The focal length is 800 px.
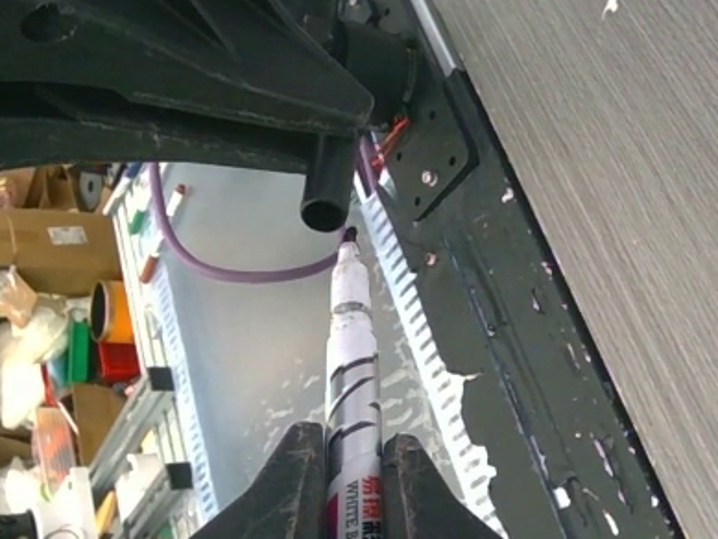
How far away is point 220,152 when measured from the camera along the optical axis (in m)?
0.180

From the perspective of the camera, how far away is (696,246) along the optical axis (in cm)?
37.6

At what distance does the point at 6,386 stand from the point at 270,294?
9.256 feet

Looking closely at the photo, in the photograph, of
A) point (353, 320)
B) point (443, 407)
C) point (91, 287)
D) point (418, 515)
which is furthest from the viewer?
point (91, 287)

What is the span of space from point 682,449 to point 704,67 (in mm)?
181

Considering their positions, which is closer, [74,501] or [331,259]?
[331,259]

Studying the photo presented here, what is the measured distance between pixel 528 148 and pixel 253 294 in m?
0.351

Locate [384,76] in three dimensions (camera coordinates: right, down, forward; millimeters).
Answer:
(17, -123, 529)

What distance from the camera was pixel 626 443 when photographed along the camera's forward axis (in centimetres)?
39.7

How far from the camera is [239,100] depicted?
16.9cm

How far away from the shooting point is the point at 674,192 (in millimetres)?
389

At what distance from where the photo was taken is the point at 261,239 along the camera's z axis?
74.0 centimetres

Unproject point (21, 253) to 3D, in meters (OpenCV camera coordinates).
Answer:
(-1.244, -0.053, 2.984)

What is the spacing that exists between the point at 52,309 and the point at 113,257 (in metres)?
0.301

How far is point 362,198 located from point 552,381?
22.7 centimetres

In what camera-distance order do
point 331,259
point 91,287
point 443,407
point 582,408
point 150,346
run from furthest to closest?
1. point 91,287
2. point 150,346
3. point 331,259
4. point 443,407
5. point 582,408

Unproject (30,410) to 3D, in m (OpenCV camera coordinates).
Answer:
(-1.270, 0.549, 3.071)

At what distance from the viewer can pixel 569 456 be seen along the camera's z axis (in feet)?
1.392

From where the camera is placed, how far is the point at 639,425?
39.2 cm

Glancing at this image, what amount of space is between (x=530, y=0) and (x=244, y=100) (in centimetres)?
35.8

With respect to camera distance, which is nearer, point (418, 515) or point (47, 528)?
point (418, 515)

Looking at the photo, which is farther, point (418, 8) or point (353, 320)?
point (418, 8)

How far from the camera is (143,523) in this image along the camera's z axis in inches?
34.84
